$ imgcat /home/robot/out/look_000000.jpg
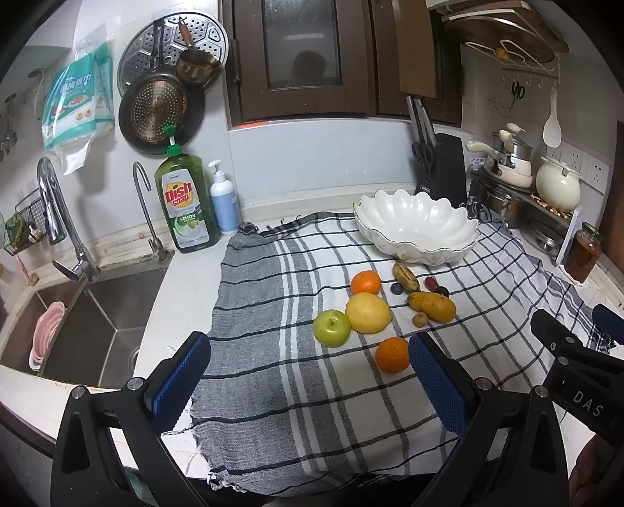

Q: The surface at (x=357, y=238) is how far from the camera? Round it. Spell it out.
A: Fifty-two centimetres
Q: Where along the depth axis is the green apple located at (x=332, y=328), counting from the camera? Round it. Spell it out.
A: Twenty-eight centimetres
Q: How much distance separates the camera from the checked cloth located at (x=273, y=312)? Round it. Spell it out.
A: Thirty-six centimetres
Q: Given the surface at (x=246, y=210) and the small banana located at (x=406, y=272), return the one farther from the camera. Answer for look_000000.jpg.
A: The surface at (x=246, y=210)
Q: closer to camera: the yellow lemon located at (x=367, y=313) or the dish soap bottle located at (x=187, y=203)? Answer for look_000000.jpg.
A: The yellow lemon
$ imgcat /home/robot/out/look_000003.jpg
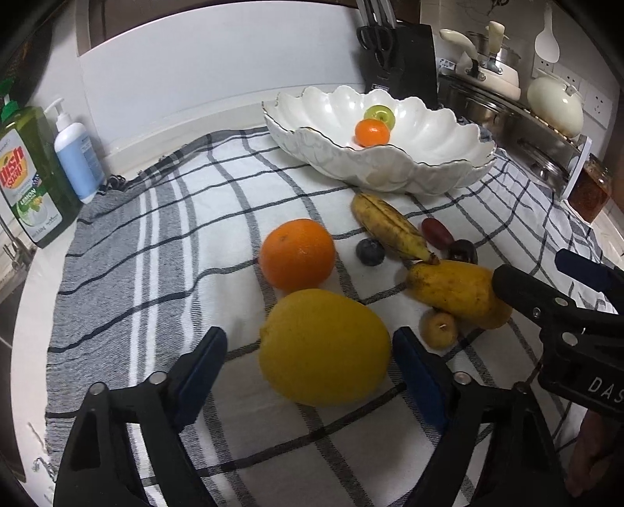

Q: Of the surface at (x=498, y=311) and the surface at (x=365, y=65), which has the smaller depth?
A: The surface at (x=498, y=311)
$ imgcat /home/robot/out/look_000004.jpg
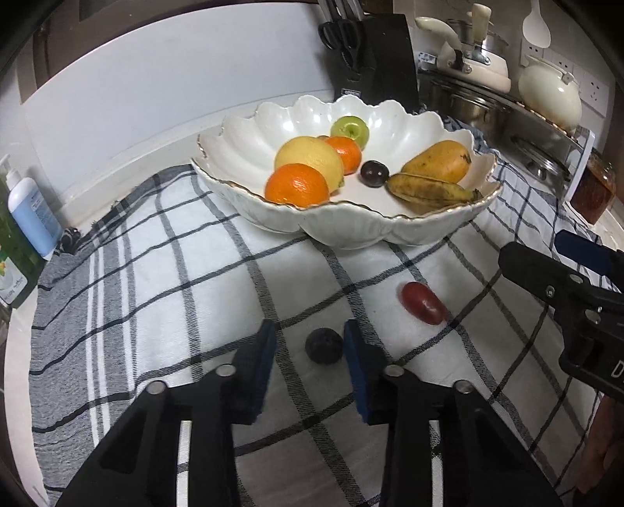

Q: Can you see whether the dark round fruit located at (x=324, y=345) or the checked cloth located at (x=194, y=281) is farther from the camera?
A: The checked cloth
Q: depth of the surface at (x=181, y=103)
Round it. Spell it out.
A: Twenty-six centimetres
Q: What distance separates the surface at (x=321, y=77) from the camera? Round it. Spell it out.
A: Thirty-four centimetres
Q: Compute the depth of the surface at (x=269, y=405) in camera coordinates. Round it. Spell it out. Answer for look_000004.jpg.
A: Eleven centimetres
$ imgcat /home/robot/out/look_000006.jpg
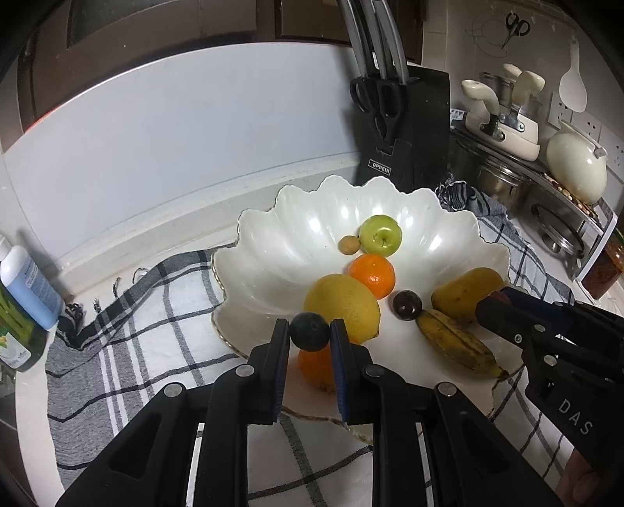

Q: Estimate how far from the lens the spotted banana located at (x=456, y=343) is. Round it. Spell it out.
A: Fifteen centimetres
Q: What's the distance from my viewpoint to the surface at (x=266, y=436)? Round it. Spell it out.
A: Fifteen centimetres
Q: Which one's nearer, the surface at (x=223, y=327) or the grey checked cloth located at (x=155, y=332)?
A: The surface at (x=223, y=327)
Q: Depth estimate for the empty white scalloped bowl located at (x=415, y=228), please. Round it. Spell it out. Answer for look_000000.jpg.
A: Fifty-four centimetres
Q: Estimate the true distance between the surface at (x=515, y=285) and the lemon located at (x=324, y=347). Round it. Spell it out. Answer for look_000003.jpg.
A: Ten centimetres
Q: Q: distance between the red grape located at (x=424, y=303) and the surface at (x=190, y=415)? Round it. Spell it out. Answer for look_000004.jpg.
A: Thirteen centimetres
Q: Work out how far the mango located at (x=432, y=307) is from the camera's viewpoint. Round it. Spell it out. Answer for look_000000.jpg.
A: Thirty centimetres
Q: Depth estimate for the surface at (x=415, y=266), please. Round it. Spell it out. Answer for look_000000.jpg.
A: Forty-three centimetres
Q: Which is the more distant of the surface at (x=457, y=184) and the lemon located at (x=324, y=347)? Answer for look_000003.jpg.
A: The surface at (x=457, y=184)
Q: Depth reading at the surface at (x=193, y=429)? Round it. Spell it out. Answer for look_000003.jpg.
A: Ten centimetres
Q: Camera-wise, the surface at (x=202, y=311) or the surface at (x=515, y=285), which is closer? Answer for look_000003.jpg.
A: The surface at (x=515, y=285)
